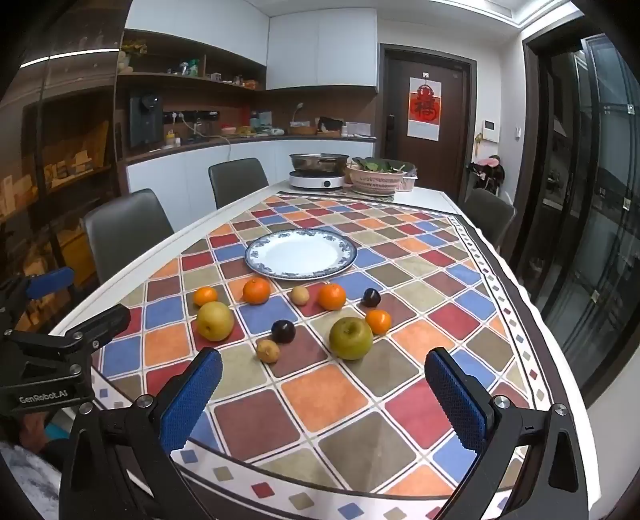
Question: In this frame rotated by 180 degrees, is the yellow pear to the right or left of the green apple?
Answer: right

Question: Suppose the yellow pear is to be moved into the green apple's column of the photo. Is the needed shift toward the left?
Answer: no

